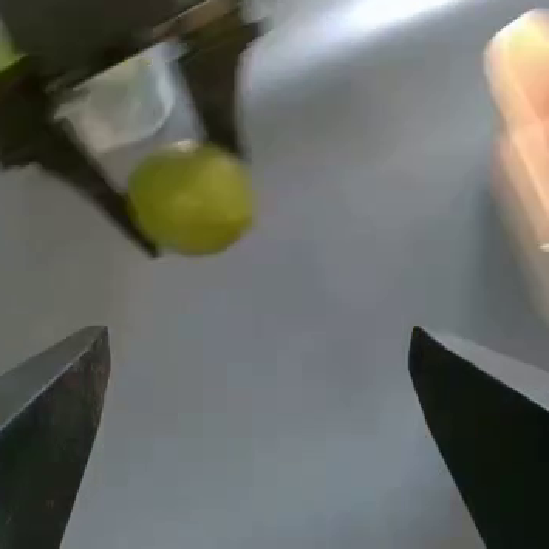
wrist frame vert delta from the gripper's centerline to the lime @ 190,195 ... Up: 1.5 cm.
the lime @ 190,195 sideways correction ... Left: 2.5 cm.
